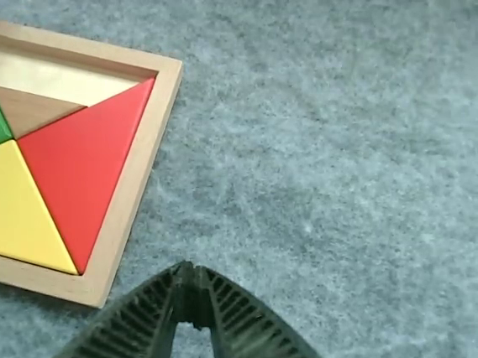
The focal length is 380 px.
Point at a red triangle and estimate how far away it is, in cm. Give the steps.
Pixel: (76, 155)
Opposite edges: (19, 140), (118, 176)
Span in the image = sqrt((118 - 19)^2 + (176 - 140)^2) = 105 px
Real span: about 4.6 cm
Depth = focal length * real span / span in the image = 380 * 4.6 / 105 = 16.6 cm
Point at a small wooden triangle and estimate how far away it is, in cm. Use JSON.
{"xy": [28, 112], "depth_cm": 16.9}
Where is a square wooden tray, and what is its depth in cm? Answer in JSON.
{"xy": [45, 63], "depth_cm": 18.9}
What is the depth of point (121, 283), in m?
0.15
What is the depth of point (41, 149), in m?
0.16
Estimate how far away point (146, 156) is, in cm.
16.6
